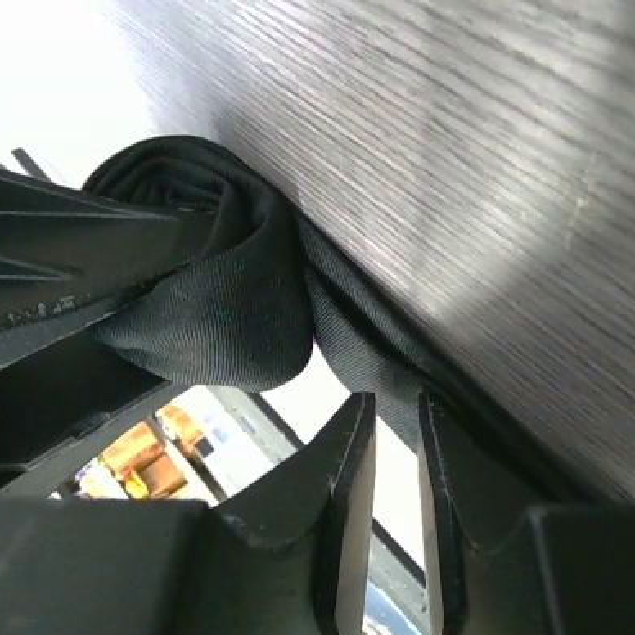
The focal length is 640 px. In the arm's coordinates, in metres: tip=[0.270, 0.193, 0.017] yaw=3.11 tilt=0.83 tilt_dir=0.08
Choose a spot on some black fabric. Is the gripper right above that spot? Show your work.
Black fabric: pixel (238, 318)
Spot straight below the gripper: (405, 395)
Error right in the image ≈ -0.033 m
Error up in the image ≈ 0.017 m
Image right, in the arm's axes = (cos(yaw), sin(yaw)) = (cos(3.11), sin(3.11)) = (-1.000, 0.032)
Image up, in the arm's axes = (-sin(yaw), cos(yaw)) = (-0.032, -1.000)
Move = error right · image right + error up · image up = -0.033 · (-1.000, 0.032) + 0.017 · (-0.032, -1.000) = (0.032, -0.018) m
Goal = tip + move = (0.270, 0.193) + (0.032, -0.018) = (0.302, 0.175) m
Distance to move = √(0.032² + (-0.018)²) = 0.037 m
Lined up (within 0.02 m)? 0.037 ≥ 0.02, so no
